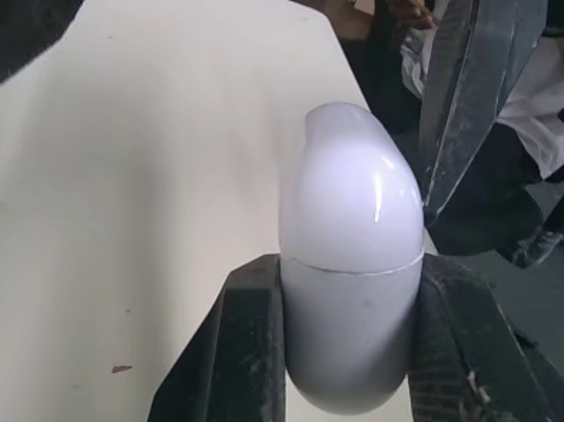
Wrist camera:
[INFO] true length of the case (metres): 0.047
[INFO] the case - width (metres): 0.019
